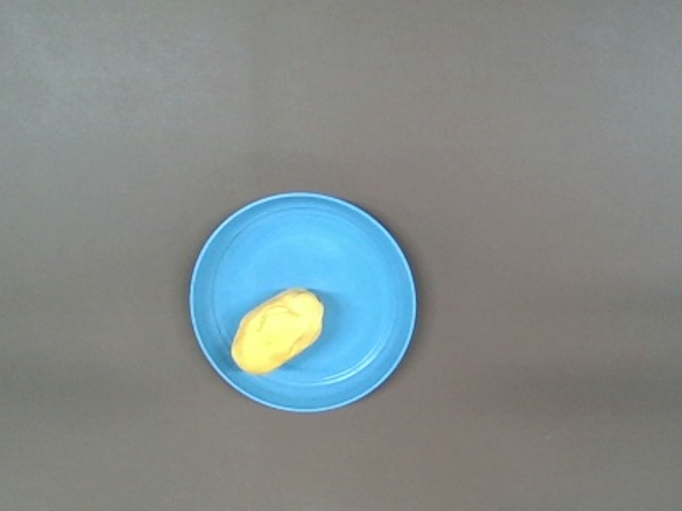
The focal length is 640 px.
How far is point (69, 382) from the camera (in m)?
0.602
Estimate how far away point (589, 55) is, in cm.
53.5
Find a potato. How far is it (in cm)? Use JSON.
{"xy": [280, 329], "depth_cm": 53.2}
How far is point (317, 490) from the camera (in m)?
0.626
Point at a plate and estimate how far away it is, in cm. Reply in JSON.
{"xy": [298, 239], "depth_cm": 56.8}
